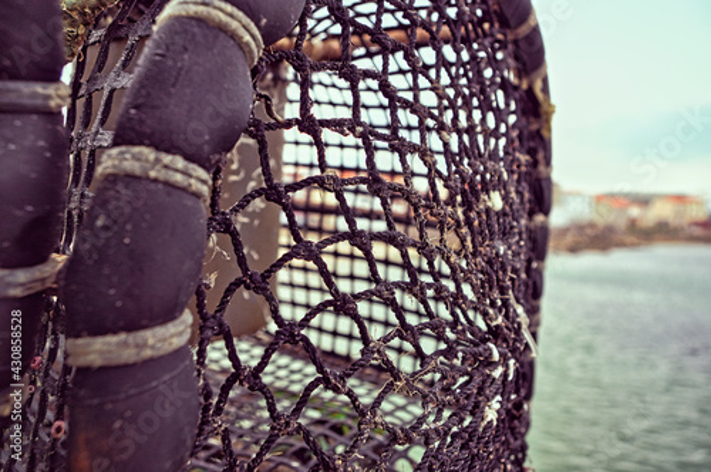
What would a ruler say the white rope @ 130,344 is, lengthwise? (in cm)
5.2
